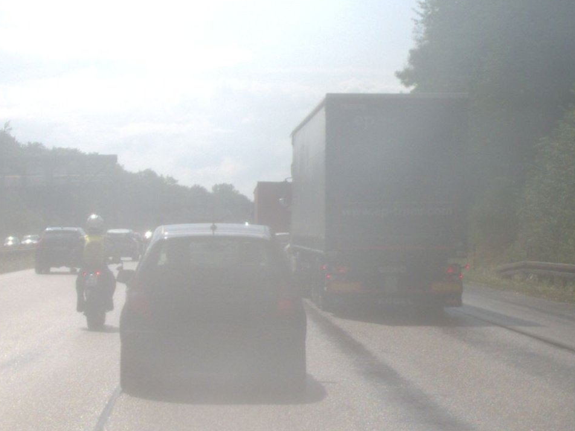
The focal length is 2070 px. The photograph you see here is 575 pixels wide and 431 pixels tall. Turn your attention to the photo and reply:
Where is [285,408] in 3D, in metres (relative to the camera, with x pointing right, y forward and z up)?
(-0.01, 17.64, -1.64)

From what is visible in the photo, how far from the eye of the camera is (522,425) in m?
16.2

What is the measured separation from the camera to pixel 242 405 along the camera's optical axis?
18.4 metres

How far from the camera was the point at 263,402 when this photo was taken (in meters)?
18.6

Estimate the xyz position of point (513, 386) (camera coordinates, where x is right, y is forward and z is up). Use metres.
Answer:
(2.21, 20.30, -1.66)

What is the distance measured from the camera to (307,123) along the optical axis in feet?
121

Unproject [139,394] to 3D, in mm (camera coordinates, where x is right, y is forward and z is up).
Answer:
(-1337, 18722, -1613)

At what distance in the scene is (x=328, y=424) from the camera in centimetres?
1601

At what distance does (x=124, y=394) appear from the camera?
18.3m

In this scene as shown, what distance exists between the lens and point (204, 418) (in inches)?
652

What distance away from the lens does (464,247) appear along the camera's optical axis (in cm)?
3683

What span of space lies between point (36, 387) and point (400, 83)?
18145mm

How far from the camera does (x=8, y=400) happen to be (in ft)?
58.9
